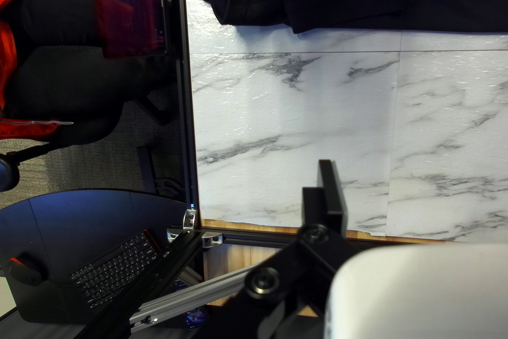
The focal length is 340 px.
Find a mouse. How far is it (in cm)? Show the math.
Position in the image: (24, 271)
Endpoints: (8, 261), (41, 281)
Size in the image = sqrt((41 - 8)**2 + (281 - 261)**2) = 39 px
Actual size ~ 10.1 cm
Distance from the camera = focal length * actual size / size in the image = 340 * 10.1 / 39 = 88.1 cm
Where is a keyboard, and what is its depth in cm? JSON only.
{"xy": [101, 277], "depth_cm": 88.2}
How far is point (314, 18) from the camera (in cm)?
45.2
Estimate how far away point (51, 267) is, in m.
0.928
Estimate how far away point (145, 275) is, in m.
0.443
